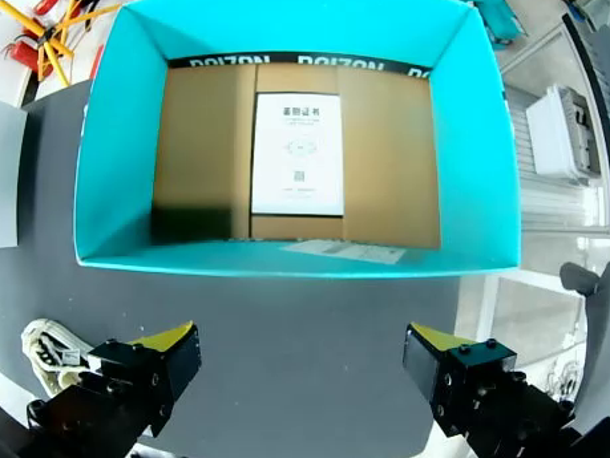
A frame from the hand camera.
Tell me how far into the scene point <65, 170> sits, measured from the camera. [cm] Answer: Depth: 34.2 centimeters.
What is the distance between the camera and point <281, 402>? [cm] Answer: The depth is 35.1 centimeters.
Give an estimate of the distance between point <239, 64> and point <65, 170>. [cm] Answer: Around 34.3 centimeters, point to point.
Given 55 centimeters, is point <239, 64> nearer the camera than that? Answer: Yep
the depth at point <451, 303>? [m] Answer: It's 0.353 meters away.
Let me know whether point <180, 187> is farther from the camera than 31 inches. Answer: Nope
